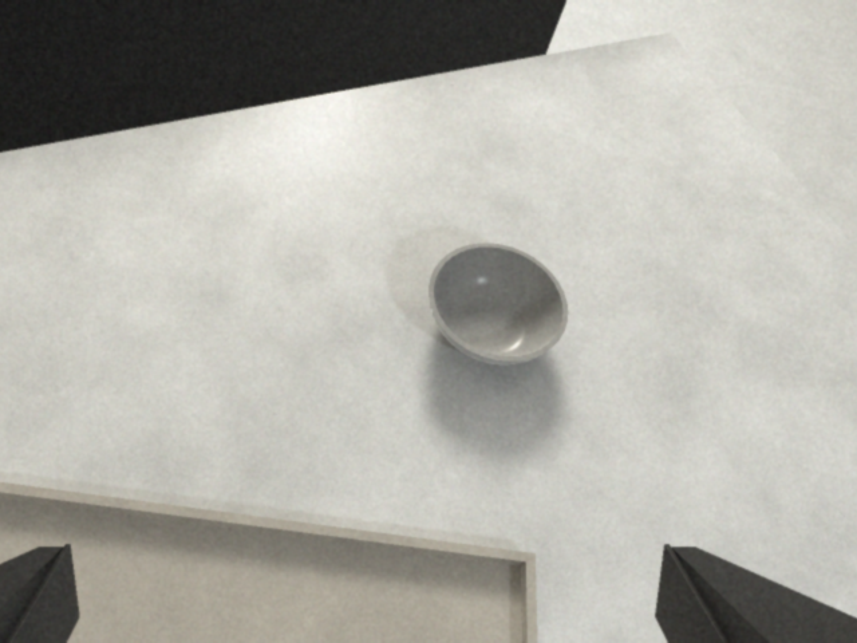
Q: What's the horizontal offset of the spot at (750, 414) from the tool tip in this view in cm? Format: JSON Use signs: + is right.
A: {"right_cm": 21.9}
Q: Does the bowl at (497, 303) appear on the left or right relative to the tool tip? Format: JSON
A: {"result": "right"}
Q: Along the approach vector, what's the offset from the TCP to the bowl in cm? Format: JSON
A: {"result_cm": 35.3}
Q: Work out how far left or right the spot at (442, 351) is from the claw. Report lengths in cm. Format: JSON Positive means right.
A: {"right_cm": 4.2}
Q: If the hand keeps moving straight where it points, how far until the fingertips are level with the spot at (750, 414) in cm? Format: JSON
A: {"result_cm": 32.1}
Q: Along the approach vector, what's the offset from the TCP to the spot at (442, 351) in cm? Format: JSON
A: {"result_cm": 32.7}
